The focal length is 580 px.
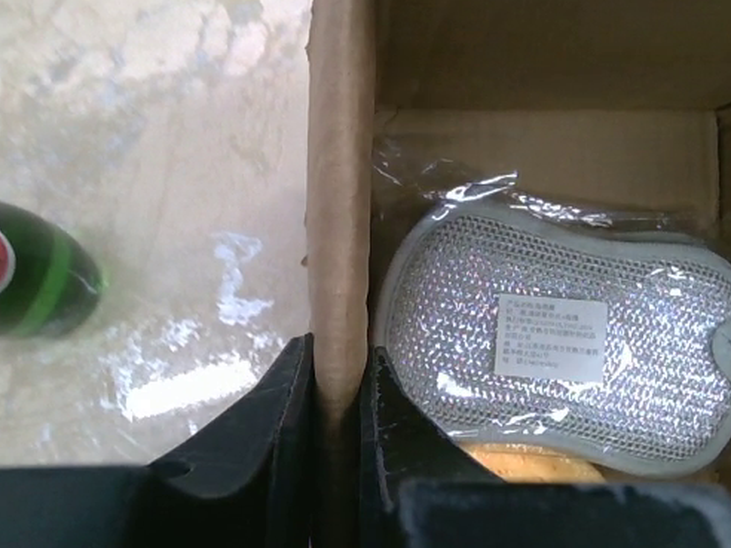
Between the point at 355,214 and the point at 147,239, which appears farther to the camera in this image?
the point at 147,239

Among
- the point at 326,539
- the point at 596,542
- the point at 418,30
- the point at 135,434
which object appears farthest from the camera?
the point at 135,434

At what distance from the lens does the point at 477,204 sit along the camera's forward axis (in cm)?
23.5

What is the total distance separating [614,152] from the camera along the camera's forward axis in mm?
269

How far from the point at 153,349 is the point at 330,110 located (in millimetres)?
280

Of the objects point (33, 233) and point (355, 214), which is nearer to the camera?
point (355, 214)

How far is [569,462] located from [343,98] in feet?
0.59

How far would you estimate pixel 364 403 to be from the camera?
10.3cm

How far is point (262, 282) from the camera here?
36.0 cm

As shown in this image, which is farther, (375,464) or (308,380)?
(308,380)

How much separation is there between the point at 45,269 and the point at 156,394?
10.2 centimetres

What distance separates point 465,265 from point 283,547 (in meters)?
0.16

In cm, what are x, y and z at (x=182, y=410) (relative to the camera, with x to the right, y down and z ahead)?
(-10.9, 8.1, 34.6)

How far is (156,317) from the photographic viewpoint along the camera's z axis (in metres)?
0.35

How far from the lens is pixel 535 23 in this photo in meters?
0.18

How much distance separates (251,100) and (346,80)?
289 millimetres

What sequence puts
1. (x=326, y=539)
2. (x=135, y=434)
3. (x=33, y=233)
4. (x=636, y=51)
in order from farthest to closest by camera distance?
(x=135, y=434), (x=33, y=233), (x=636, y=51), (x=326, y=539)

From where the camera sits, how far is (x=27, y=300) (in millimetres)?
278

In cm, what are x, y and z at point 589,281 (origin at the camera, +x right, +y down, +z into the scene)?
(8.8, 0.3, 22.7)

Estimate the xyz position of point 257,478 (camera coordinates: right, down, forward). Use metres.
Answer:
(-0.013, 0.024, 0.069)

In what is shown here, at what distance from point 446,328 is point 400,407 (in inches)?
4.95

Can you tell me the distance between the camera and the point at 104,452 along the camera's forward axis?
0.34 metres

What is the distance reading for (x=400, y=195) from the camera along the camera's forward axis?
0.26m
